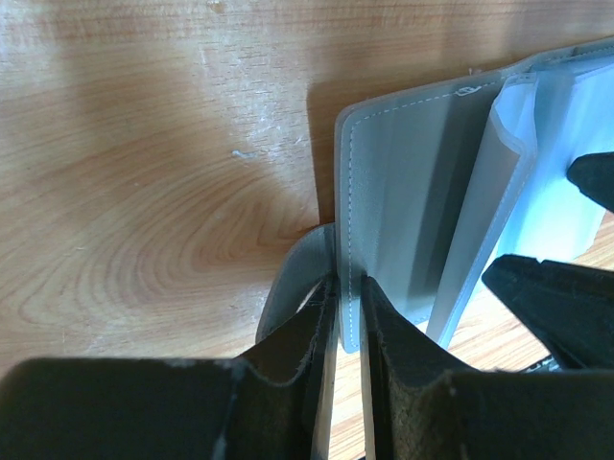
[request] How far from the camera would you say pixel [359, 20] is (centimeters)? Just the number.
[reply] 10.6
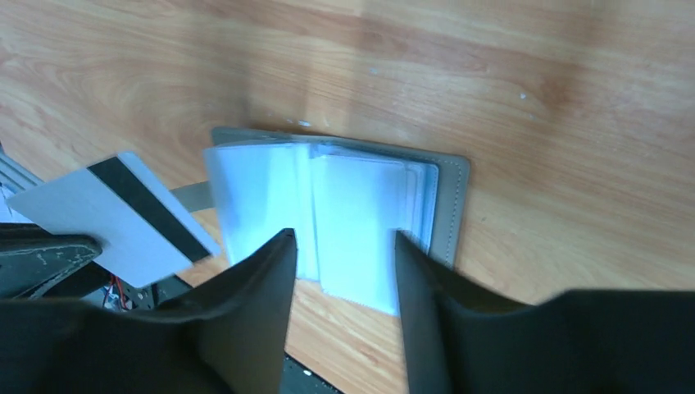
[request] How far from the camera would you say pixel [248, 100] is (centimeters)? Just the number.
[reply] 22.1
